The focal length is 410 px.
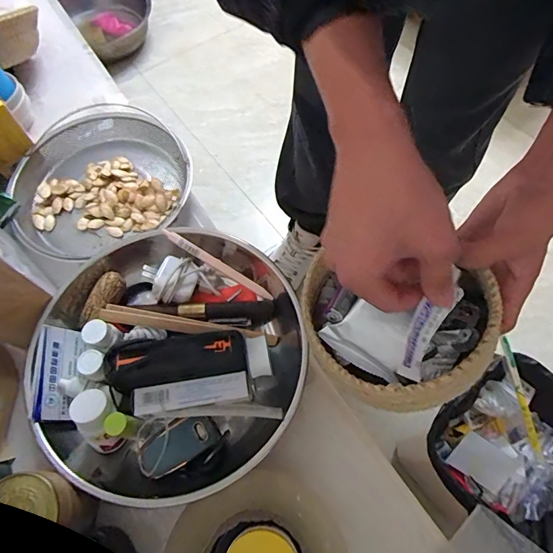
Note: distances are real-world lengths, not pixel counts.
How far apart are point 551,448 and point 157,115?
1183 millimetres

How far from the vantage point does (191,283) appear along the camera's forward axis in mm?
424

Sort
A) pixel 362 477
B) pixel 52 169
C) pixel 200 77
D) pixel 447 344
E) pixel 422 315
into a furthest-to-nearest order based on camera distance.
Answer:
1. pixel 200 77
2. pixel 52 169
3. pixel 362 477
4. pixel 447 344
5. pixel 422 315

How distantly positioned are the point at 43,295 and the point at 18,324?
0.040 meters

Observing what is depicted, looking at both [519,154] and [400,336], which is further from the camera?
[519,154]

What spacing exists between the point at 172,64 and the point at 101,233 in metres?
1.028

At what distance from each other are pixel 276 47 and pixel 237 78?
0.200 m

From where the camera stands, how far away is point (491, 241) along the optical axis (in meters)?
0.318

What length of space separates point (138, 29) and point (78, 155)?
95.9 centimetres

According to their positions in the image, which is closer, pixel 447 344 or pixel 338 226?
pixel 338 226

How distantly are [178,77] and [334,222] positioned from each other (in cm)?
118.2

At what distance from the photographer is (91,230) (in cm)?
48.7

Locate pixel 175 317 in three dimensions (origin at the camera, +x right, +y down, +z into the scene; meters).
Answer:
(-0.104, 0.042, 0.416)

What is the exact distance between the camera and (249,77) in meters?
1.266

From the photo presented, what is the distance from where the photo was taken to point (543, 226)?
0.306m

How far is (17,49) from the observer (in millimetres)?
553

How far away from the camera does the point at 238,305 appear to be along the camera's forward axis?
1.402 ft

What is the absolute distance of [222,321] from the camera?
42.8cm

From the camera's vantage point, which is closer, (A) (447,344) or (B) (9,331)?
(A) (447,344)

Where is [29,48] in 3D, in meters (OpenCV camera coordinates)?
(-0.349, -0.322, 0.573)

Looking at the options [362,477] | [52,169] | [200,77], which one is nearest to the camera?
[362,477]

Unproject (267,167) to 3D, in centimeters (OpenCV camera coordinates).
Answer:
(-2.5, -30.4, 112.6)

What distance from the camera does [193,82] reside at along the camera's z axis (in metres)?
1.221
